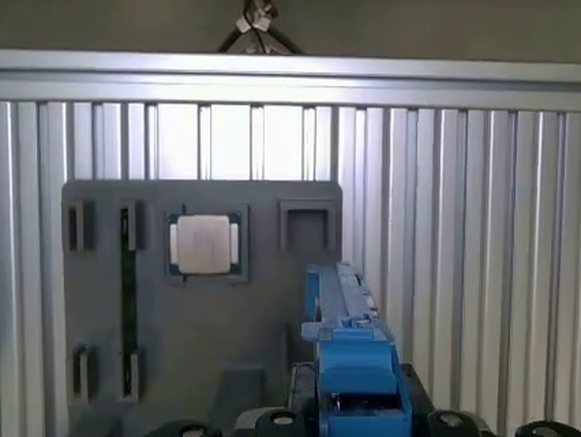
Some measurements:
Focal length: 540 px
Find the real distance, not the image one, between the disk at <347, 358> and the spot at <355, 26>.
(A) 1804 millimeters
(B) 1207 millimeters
B
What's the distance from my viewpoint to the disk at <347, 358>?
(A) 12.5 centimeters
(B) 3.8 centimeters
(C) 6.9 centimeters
A
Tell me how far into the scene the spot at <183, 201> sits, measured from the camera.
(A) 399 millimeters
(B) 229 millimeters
A
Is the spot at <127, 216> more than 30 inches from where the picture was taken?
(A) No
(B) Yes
A
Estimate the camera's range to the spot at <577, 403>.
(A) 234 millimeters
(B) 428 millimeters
B
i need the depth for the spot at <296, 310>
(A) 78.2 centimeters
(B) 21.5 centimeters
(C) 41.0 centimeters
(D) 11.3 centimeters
C
